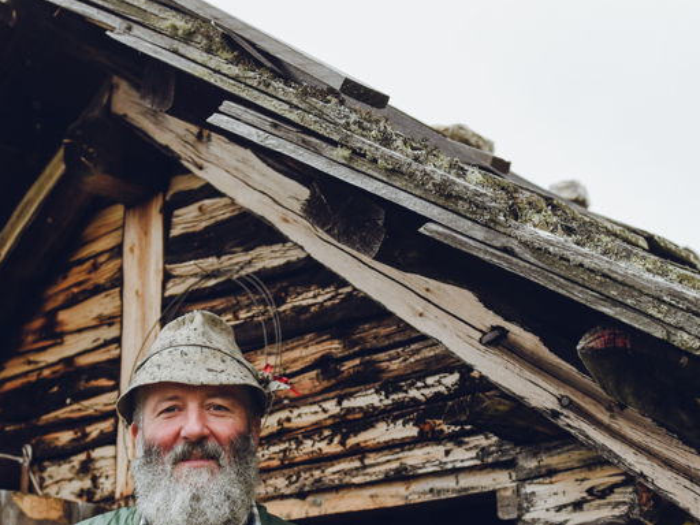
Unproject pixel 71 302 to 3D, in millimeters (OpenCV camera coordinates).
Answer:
(-1478, 213, 5123)

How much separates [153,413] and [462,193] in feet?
4.24

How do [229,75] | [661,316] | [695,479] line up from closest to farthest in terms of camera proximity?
[661,316]
[695,479]
[229,75]

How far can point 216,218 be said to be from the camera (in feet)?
14.9

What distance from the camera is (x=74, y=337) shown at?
16.5ft

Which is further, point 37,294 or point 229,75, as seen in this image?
point 37,294

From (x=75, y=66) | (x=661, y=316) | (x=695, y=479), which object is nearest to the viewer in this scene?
(x=661, y=316)

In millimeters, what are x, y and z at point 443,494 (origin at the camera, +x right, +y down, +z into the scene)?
(328, 815, 3414)

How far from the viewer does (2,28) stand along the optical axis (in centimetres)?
449

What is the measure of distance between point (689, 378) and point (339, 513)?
1.92m

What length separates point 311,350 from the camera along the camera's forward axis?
4.04 m

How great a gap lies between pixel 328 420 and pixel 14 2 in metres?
2.15

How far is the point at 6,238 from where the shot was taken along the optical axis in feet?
17.0

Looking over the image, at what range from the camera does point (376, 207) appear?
2609mm

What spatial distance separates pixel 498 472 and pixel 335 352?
943 millimetres

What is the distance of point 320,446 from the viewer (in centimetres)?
390

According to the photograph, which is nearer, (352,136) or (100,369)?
(352,136)

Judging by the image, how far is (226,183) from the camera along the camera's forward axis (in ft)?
12.9

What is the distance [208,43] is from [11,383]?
2.78 m

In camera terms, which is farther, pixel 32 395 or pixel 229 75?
pixel 32 395

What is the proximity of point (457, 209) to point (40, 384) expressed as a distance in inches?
134

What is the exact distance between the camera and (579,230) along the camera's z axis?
273cm

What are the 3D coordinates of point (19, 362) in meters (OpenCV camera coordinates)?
(-1.83, 0.55, 5.31)
